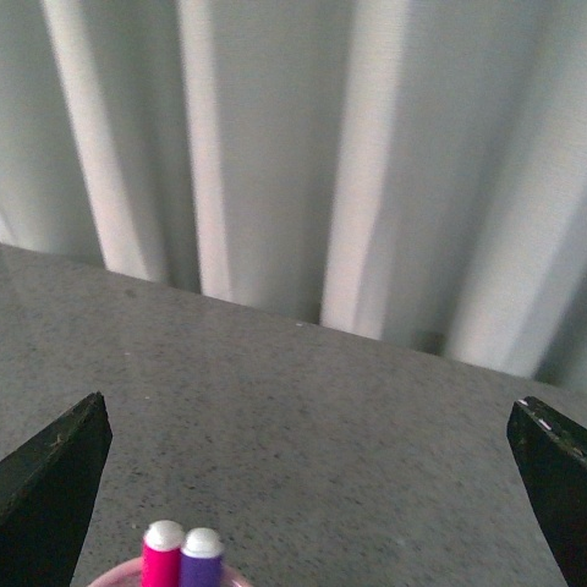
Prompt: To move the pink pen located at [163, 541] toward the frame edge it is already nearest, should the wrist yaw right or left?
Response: right

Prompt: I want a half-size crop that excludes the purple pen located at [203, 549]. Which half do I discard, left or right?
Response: left

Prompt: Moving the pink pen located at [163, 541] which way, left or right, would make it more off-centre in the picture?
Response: left

